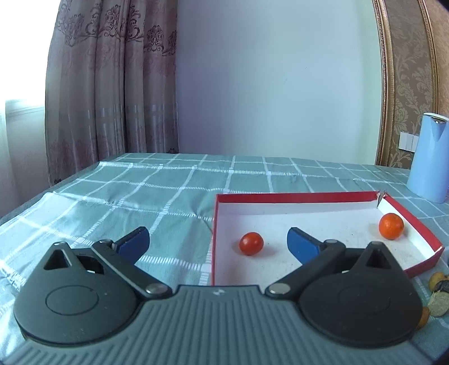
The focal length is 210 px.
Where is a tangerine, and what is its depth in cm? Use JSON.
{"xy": [390, 223], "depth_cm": 23.0}
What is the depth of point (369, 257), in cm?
6.9
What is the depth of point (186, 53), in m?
1.165
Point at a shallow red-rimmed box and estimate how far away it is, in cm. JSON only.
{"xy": [345, 217], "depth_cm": 30.2}
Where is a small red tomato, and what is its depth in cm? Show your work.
Pixel: (251, 242)
Edge pixels: (241, 250), (261, 236)
Apparent size = √((261 - 241)² + (250 - 236)²) = 24 px
Physical size ≈ 2.8 cm
Distance = focal length · physical size / apparent size = 210 · 2.8 / 24 = 24.5 cm
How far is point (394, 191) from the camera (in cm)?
40.5
